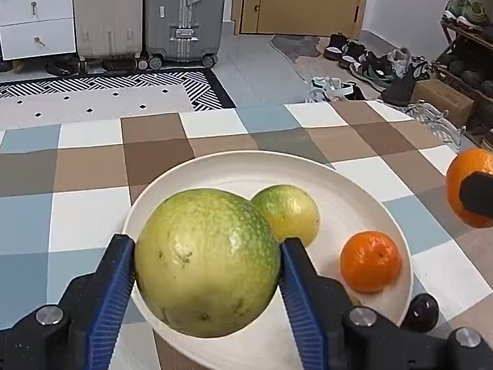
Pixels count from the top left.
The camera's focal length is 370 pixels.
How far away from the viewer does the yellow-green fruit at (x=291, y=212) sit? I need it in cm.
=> 22.7 cm
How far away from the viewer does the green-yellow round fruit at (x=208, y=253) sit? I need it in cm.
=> 9.9 cm
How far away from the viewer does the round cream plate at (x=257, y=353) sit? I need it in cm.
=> 19.2 cm
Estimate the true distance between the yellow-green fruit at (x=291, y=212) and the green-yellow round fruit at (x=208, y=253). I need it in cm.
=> 13.9 cm
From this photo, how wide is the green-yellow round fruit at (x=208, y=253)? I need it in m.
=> 0.044 m
